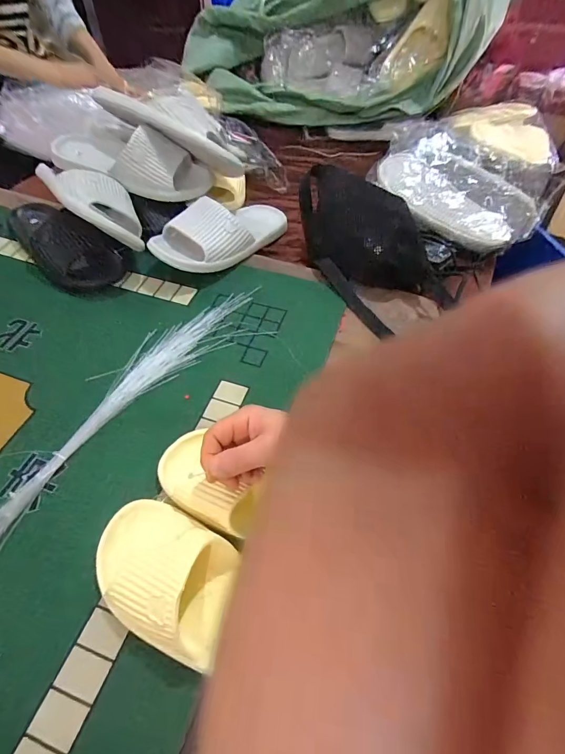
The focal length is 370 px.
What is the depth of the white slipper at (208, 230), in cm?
64.2
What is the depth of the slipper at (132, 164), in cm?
63.1
